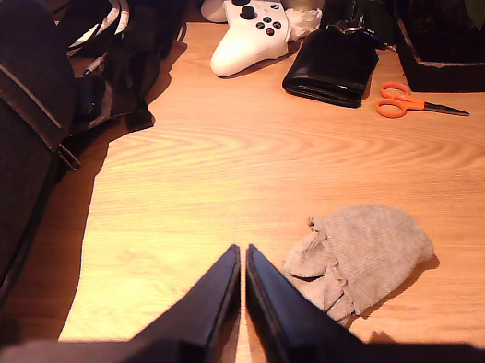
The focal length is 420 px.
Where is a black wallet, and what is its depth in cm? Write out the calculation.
Pixel: (331, 65)
Opposite edges: (299, 50), (371, 77)
Apparent span = √((371 − 299)² + (77 − 50)²) = 77 px
Actual span ≈ 8.9 cm
Depth = focal length × actual span / apparent span = 420 × 8.9 / 77 = 48.5 cm
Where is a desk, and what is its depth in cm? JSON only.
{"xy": [210, 177], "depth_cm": 41.9}
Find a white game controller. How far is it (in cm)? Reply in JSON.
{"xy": [254, 34], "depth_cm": 49.5}
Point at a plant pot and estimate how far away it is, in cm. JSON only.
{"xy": [460, 49], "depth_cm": 44.9}
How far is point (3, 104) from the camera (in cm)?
30.2
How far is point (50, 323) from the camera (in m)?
0.34
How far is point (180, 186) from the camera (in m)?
0.41
